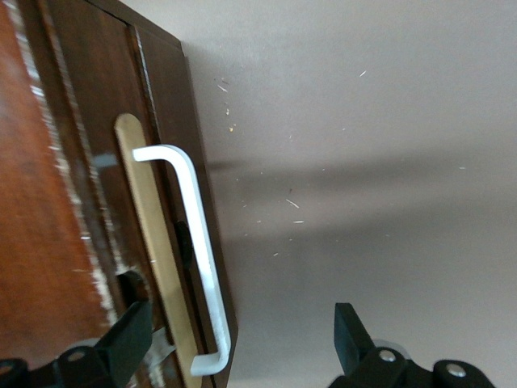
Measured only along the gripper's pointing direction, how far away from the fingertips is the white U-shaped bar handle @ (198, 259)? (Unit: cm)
3.9 centimetres
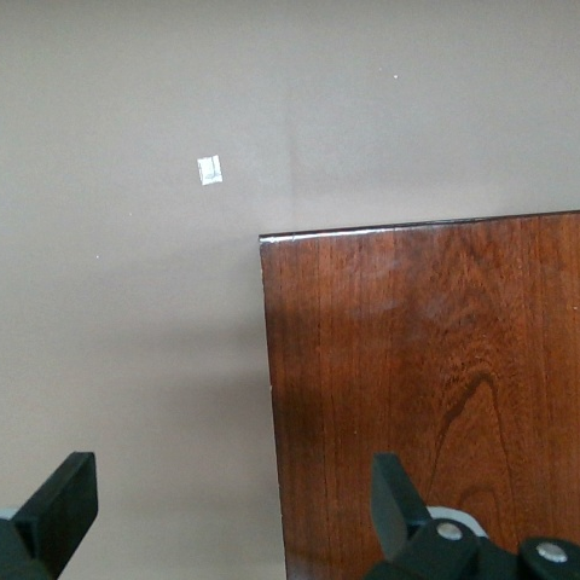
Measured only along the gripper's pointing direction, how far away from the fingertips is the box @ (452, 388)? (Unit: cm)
18.0 centimetres
